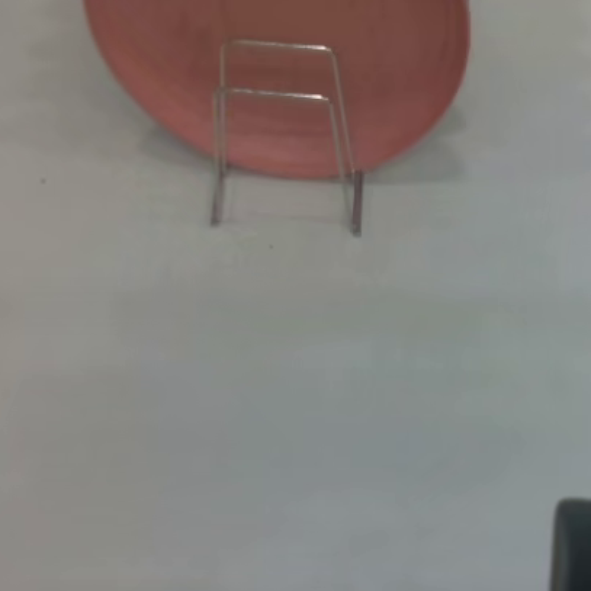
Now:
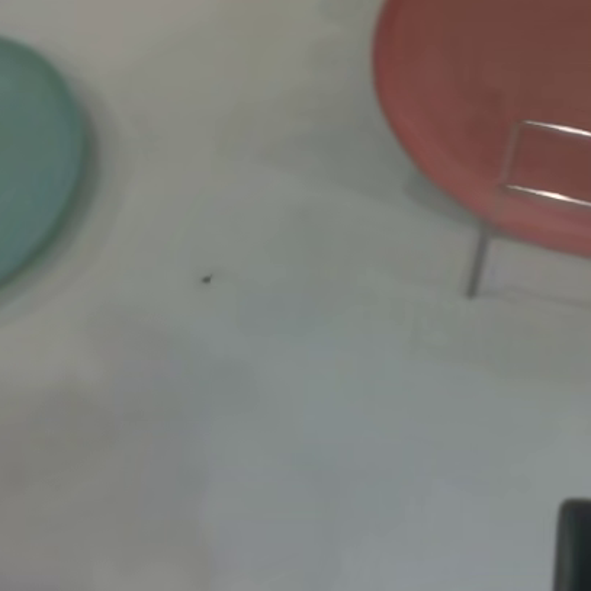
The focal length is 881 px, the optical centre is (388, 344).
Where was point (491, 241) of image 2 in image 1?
[227, 177]
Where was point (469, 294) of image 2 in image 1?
[213, 223]
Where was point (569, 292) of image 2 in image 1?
[302, 210]
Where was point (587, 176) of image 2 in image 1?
[299, 108]
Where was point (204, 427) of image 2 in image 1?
out of view
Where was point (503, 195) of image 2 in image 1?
[229, 134]
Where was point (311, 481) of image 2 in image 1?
[83, 403]
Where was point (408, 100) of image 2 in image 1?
[125, 50]
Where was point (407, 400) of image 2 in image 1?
[168, 318]
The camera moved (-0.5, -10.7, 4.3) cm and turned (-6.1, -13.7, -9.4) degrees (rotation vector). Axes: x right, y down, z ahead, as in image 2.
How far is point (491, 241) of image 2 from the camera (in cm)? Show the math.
Match in image 1: (227, 177)
Lens distortion: small
Corrected for the turn = (227, 177) rotated by (6.1, 13.7, 9.4) degrees = (475, 73)
Shift in y = 73 − 241 = -168 px
Pixels from centre = 73 − 344 = -271 px
Depth = (focal length × move down − pixels from centre × move ahead) ÷ shift = (881 × (-10.7) − (-271) × 4.3) ÷ (-168) = (-9426.7 − (-1165.3)) ÷ (-168) = -8261.4 ÷ (-168) = 49.2 cm
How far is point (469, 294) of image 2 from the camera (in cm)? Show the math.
Match in image 1: (213, 223)
Lens distortion: small
Corrected for the turn = (213, 223) rotated by (6.1, 13.7, 9.4) degrees = (454, 118)
Shift in y = 118 − 294 = -176 px
Pixels from centre = 118 − 344 = -226 px
Depth = (focal length × move down − pixels from centre × move ahead) ÷ shift = (881 × (-10.7) − (-226) × 4.3) ÷ (-176) = (-9426.7 − (-971.8)) ÷ (-176) = -8454.9 ÷ (-176) = 48.0 cm
